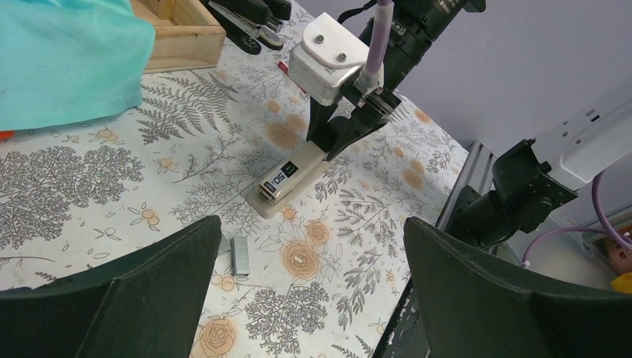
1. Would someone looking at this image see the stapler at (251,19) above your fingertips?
Yes.
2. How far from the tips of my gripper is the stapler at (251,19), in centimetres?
43.4 cm from the fingertips.
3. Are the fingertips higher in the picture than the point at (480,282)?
Yes.
